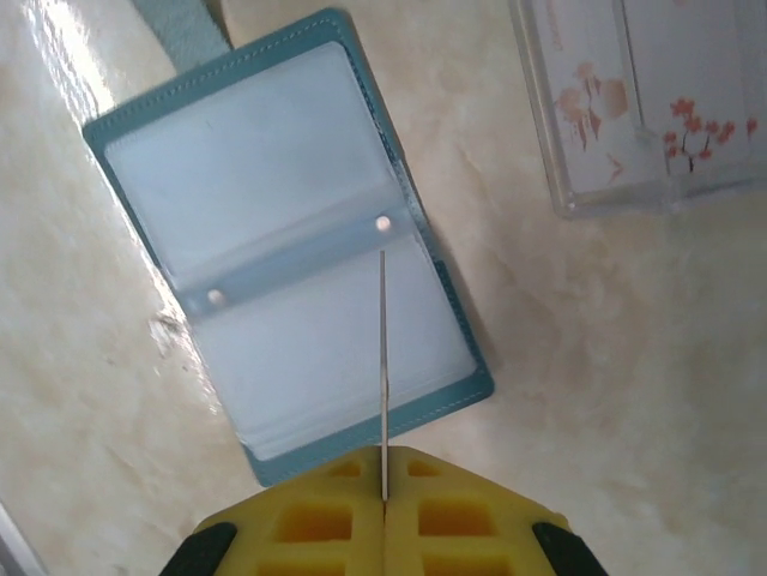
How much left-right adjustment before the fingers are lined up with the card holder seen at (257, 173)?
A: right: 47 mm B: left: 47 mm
B
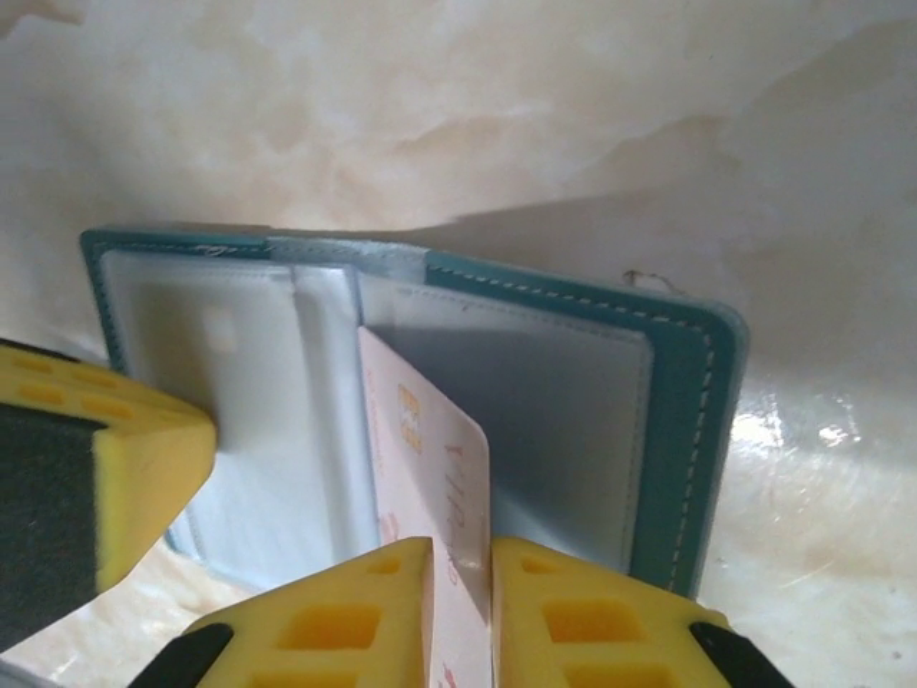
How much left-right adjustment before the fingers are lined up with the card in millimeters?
Left: 5 mm.
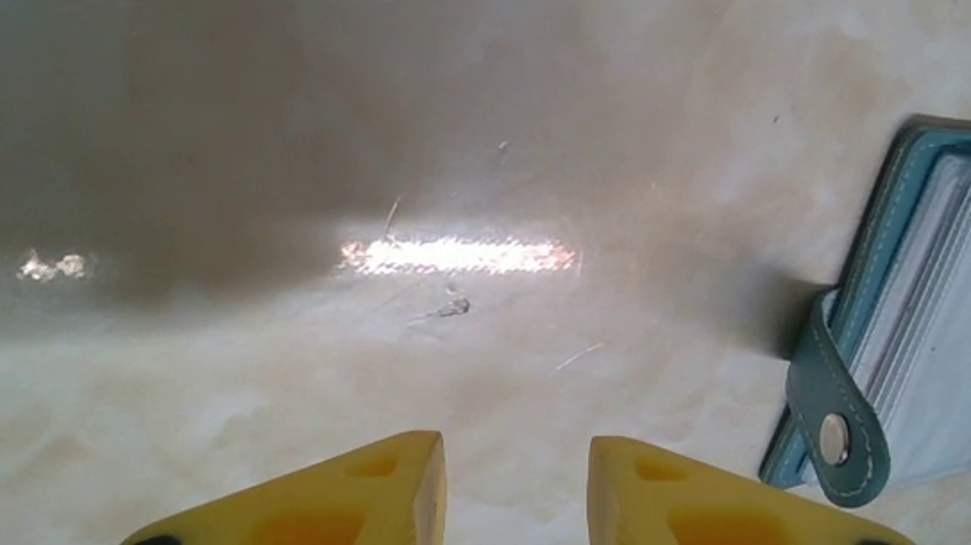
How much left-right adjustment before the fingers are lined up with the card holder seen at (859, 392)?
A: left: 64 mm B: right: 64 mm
B
